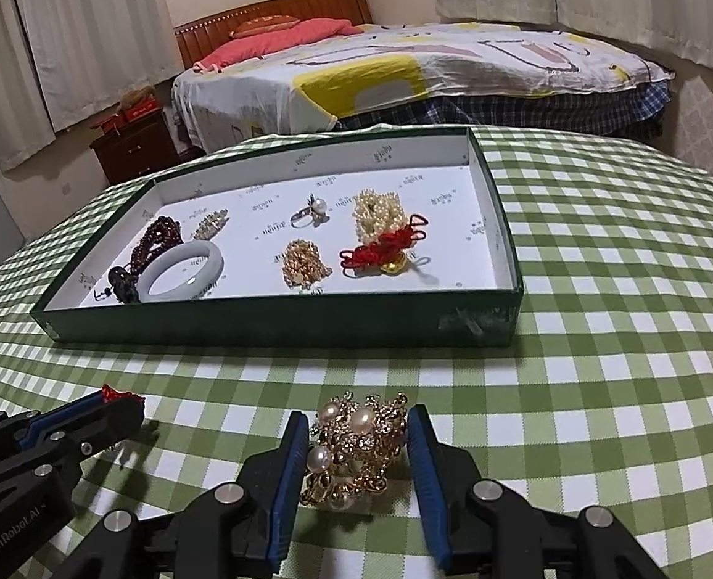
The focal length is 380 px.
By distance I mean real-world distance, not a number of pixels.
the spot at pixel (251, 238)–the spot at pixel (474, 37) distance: 41.7 in
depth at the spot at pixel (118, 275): 10.1 in
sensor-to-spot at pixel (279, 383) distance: 6.8 in
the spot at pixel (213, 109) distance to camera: 39.2 in
